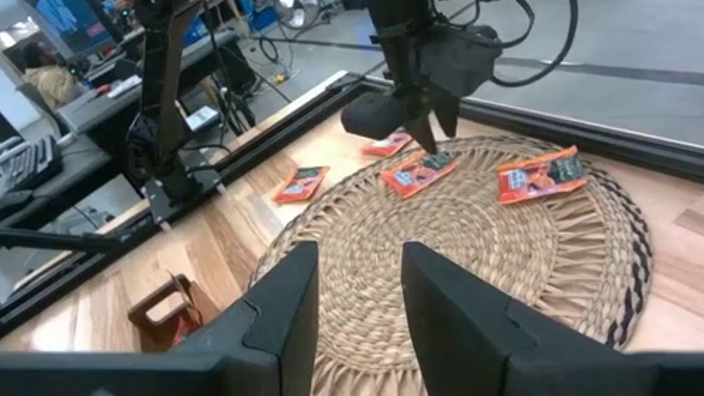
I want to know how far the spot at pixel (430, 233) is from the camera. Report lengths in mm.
Somewhere near 464 millimeters.

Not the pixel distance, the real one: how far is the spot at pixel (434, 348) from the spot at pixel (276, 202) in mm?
I get 575 millimeters.

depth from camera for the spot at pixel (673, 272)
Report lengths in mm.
The camera is 336 millimeters from the spot at pixel (673, 272).

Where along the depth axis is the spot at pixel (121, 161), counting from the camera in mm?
Estimated at 1033 millimeters.

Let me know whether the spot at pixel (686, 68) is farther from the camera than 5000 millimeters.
No

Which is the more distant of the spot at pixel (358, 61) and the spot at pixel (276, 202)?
That's the spot at pixel (358, 61).

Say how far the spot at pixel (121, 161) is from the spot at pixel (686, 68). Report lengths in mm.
Roughly 2360 millimeters.

